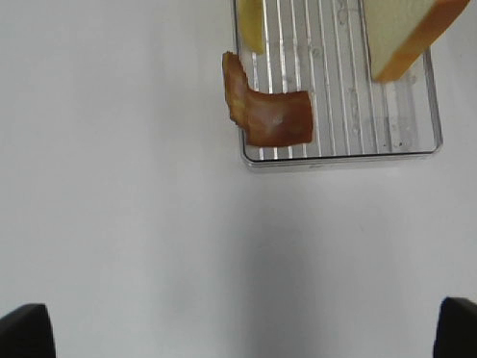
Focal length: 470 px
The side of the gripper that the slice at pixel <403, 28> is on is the right.
